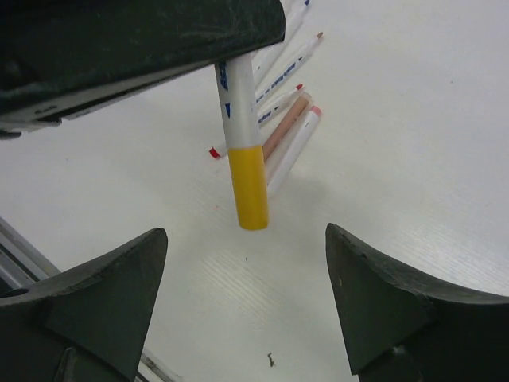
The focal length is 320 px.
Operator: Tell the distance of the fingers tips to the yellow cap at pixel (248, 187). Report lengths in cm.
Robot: The yellow cap at pixel (248, 187) is 4.4 centimeters away.
